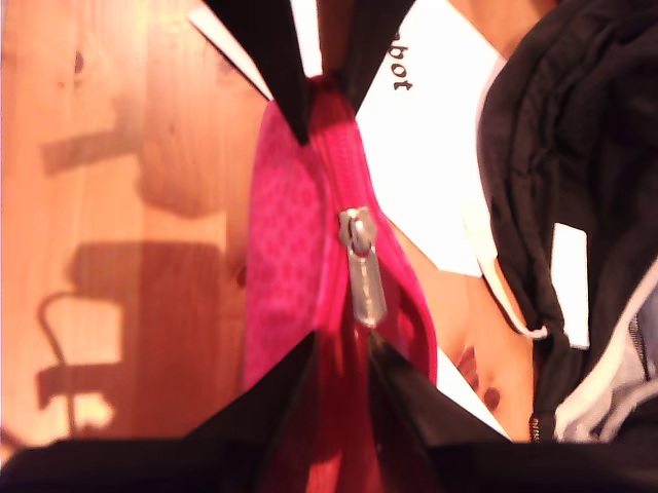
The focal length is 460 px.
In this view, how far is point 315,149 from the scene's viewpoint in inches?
4.90

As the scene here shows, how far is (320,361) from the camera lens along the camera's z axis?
11.8cm

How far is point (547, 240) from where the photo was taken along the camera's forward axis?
37.7 centimetres

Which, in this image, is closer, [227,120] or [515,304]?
[227,120]

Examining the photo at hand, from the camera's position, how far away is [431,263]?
0.356 meters

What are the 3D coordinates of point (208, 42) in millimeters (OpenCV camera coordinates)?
(-94, -152, 344)

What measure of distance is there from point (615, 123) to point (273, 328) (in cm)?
37.1

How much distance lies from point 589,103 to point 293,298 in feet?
1.153

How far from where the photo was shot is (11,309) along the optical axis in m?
0.262

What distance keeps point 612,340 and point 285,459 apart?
0.364m

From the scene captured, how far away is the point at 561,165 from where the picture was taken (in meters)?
0.411

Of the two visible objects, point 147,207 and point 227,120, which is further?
point 227,120

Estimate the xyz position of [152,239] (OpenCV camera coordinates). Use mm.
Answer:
(-116, -6, 296)

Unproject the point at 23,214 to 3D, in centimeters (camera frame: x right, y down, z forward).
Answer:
(-18.5, -2.1, 27.6)

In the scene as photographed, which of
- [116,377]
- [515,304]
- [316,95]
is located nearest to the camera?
[316,95]

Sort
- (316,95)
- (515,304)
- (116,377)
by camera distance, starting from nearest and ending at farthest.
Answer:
(316,95) < (116,377) < (515,304)

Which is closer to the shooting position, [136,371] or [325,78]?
[325,78]

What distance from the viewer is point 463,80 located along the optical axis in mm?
415

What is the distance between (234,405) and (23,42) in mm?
325

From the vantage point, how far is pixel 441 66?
1.347 feet

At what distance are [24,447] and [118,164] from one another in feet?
0.561

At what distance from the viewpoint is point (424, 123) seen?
388 millimetres

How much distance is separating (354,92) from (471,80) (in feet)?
1.113
